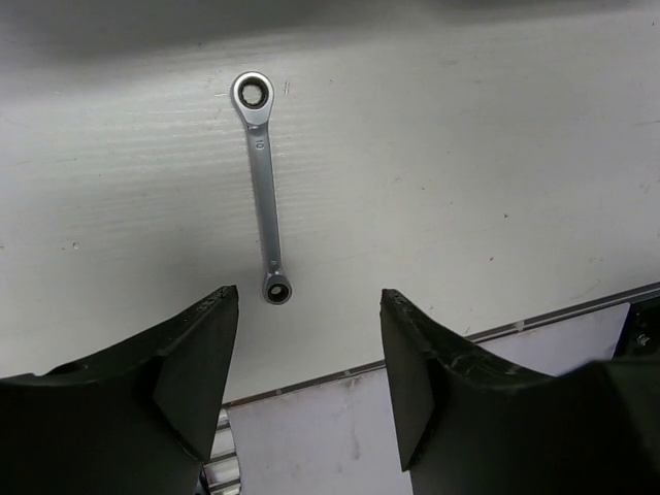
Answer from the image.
- the white tabletop at (464,155) z distance from camera: 27.2 centimetres.
- pixel (324,183) camera distance: 24.9 centimetres.
- which nearer pixel (318,279) or the slim silver metal wrench at (265,186): The slim silver metal wrench at (265,186).
